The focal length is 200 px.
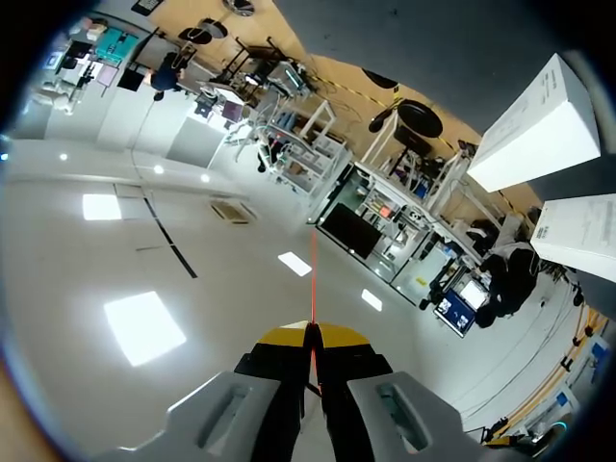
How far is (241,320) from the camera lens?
1.941 metres

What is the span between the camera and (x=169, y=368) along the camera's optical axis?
99.5cm

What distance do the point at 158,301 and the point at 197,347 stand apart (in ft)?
1.812

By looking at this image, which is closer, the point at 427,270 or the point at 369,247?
the point at 369,247

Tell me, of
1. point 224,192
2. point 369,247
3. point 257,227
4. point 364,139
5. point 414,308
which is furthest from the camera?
point 414,308

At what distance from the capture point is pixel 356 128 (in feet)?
9.419

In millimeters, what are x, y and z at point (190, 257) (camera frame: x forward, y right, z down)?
(2211, -1552, 275)

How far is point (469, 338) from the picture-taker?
2310mm

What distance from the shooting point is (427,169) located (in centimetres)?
227.3

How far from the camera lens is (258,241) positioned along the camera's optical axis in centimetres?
378.0

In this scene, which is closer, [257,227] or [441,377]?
[441,377]

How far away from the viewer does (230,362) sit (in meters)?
1.420

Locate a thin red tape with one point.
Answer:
(313, 290)

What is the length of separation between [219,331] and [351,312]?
8.475 feet

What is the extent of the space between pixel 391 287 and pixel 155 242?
6.244m

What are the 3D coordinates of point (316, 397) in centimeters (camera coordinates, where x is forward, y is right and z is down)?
(151.6, 2.6, 156.9)

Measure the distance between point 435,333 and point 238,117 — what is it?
5092mm

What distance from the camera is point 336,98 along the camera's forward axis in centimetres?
219.0
